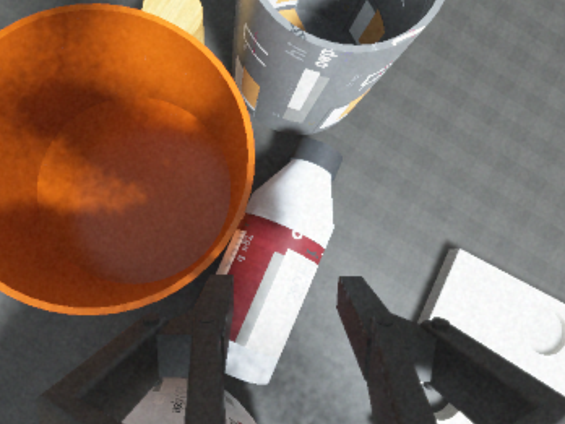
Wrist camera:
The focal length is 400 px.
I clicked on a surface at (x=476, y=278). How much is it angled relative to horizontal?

approx. 0 deg

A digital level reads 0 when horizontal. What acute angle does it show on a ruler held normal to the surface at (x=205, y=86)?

approx. 2 deg

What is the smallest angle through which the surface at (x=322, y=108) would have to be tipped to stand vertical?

approx. 0 deg

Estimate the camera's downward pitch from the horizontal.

approx. 78 deg

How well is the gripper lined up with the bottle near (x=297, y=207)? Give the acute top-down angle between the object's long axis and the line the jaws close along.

approx. 67 deg

